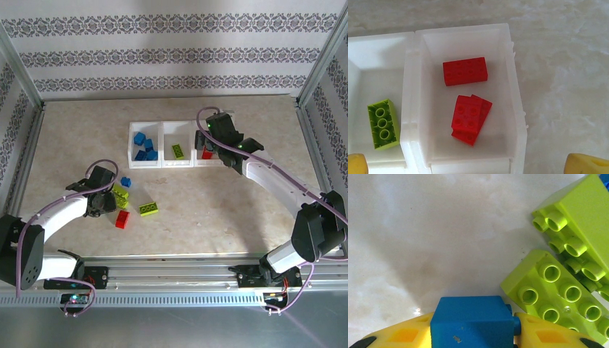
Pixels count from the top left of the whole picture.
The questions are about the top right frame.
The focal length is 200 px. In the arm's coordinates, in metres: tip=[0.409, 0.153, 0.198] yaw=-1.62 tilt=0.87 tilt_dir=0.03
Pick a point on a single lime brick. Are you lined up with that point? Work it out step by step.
Single lime brick: pixel (384, 124)
Where the gripper would land if lowered vertically: (477, 172)
Error right in the image ≈ -0.130 m
Error up in the image ≈ 0.063 m
Image right, in the arm's axes = (cos(yaw), sin(yaw)) = (cos(-1.62), sin(-1.62)) = (-0.049, -0.999)
Image up, in the arm's axes = (-sin(yaw), cos(yaw)) = (0.999, -0.049)
Move = error right × image right + error up × image up = -0.130 × (-0.049, -0.999) + 0.063 × (0.999, -0.049) = (0.069, 0.127) m
New position = tip + move = (0.409, 0.153) + (0.069, 0.127) = (0.478, 0.280) m
Distance to move = √(0.069² + 0.127²) = 0.145 m
Lined up (within 0.02 m)? 0.145 ≥ 0.02, so no
